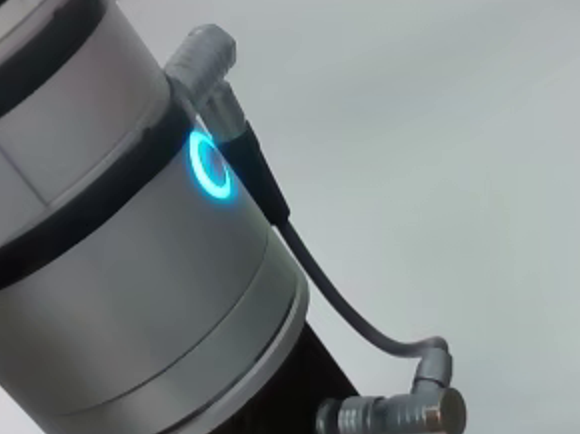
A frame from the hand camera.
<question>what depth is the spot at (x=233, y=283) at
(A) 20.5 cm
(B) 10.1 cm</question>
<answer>A</answer>
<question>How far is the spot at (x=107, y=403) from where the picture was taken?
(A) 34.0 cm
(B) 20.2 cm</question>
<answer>B</answer>
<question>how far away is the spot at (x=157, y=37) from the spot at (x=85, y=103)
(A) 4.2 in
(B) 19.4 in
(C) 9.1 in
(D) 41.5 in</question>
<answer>B</answer>
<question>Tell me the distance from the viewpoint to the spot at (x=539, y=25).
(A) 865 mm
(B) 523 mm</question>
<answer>B</answer>
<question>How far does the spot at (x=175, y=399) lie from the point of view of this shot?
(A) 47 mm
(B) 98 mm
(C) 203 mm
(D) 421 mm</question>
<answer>C</answer>
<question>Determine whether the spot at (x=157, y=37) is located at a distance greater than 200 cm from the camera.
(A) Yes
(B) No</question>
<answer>B</answer>
